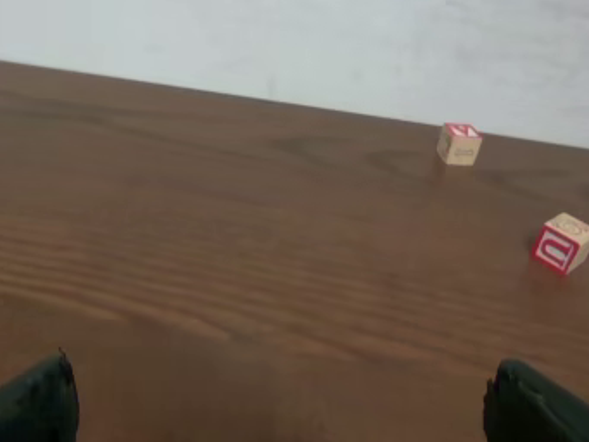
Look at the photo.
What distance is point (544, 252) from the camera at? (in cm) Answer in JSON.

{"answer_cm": 42.2}

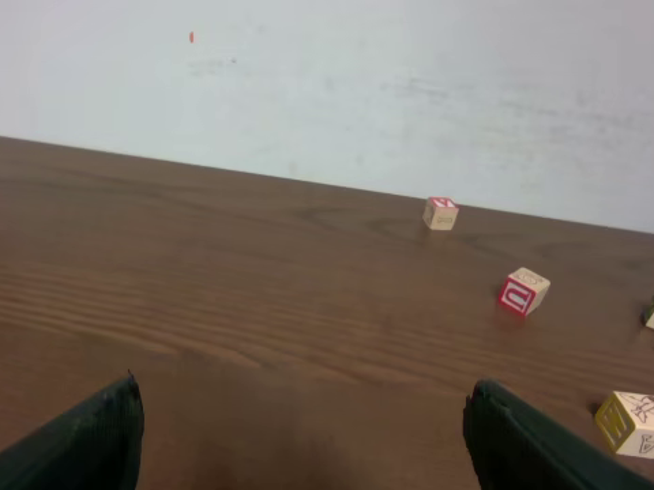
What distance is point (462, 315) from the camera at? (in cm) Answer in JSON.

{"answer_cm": 40.9}

